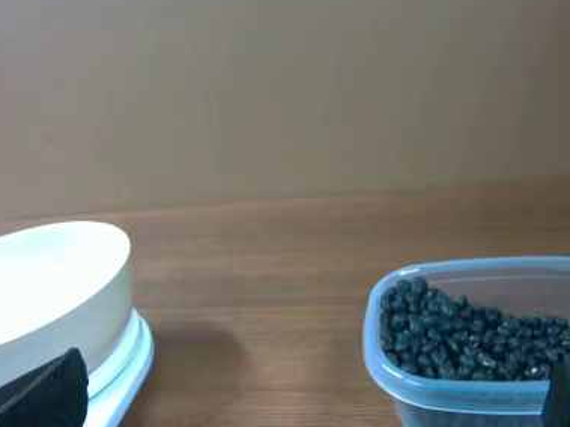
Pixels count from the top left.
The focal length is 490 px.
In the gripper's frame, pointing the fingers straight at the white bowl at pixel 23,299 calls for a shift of 25.1 centimetres left and 16.8 centimetres down.
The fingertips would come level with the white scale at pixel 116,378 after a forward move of 18.7 centimetres.
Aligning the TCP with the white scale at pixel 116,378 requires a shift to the left.
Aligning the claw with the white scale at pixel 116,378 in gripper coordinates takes 14.7 centimetres left and 18.2 centimetres down.
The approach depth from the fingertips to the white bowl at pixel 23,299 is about 25.8 centimetres.
